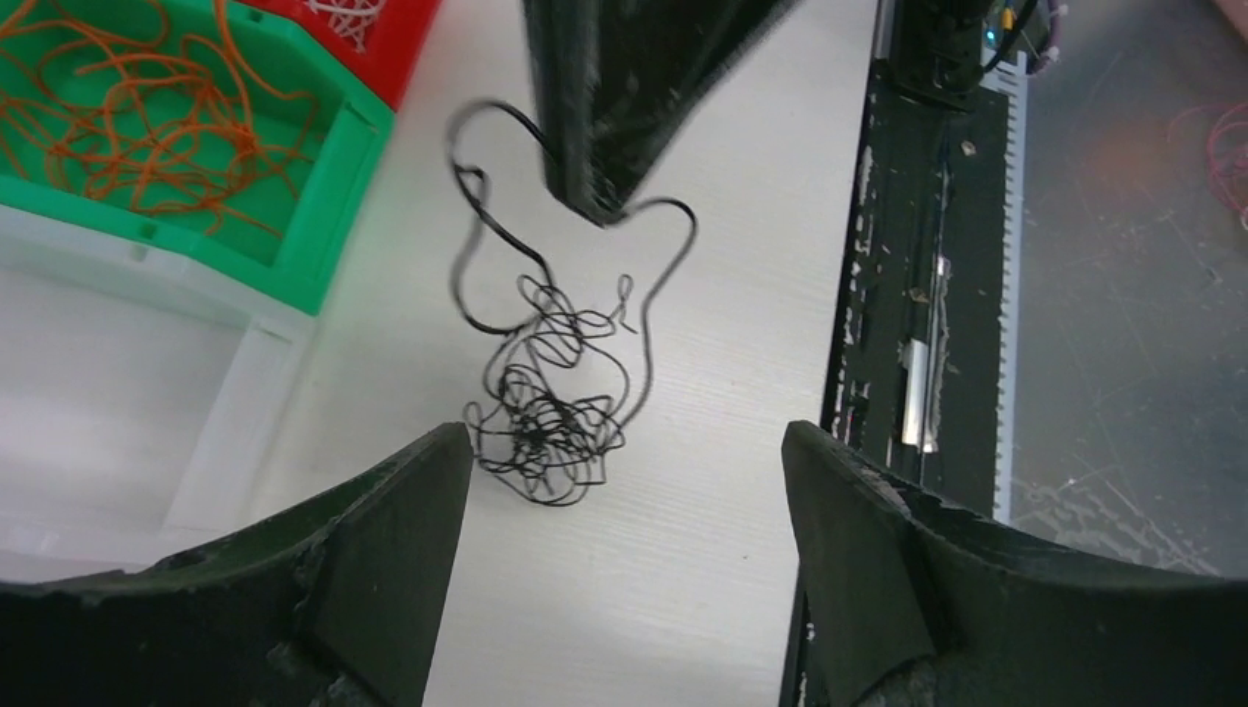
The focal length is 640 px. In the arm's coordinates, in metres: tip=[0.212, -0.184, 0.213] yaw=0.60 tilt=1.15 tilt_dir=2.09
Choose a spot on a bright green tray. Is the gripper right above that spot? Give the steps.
Bright green tray: pixel (283, 265)
Going straight down, the gripper lands at: (564, 485)
Error right in the picture ≈ -0.139 m
Error up in the picture ≈ 0.098 m
Picture right, in the arm's axes = (cos(yaw), sin(yaw)) = (cos(0.60), sin(0.60)) = (0.825, 0.565)
Picture up, in the arm's axes = (-sin(yaw), cos(yaw)) = (-0.565, 0.825)
Move = error right · picture right + error up · picture up = -0.139 · (0.825, 0.565) + 0.098 · (-0.565, 0.825) = (-0.170, 0.002) m
Target = tip + move = (0.212, -0.184) + (-0.170, 0.002) = (0.042, -0.182) m
Length of the move = √((-0.170)² + 0.002²) = 0.170 m
Lined up (within 0.02 m)? 0.170 ≥ 0.02, so no
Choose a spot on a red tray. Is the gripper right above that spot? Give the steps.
Red tray: pixel (396, 33)
Going straight down, the gripper lands at: (564, 485)
Error right in the picture ≈ -0.099 m
Error up in the picture ≈ 0.236 m
Picture right, in the arm's axes = (cos(yaw), sin(yaw)) = (cos(0.60), sin(0.60)) = (0.825, 0.565)
Picture up, in the arm's axes = (-sin(yaw), cos(yaw)) = (-0.565, 0.825)
Move = error right · picture right + error up · picture up = -0.099 · (0.825, 0.565) + 0.236 · (-0.565, 0.825) = (-0.215, 0.139) m
Target = tip + move = (0.212, -0.184) + (-0.215, 0.139) = (-0.003, -0.045) m
Length of the move = √((-0.215)² + 0.139²) = 0.256 m
Lined up (within 0.02 m)? 0.256 ≥ 0.02, so no
